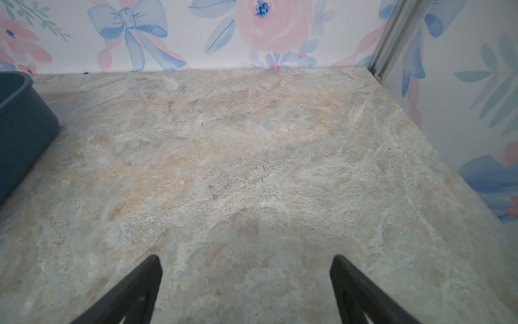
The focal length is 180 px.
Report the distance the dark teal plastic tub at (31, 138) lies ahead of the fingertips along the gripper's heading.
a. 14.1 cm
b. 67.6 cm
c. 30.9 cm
a
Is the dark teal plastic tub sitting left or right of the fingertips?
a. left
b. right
a
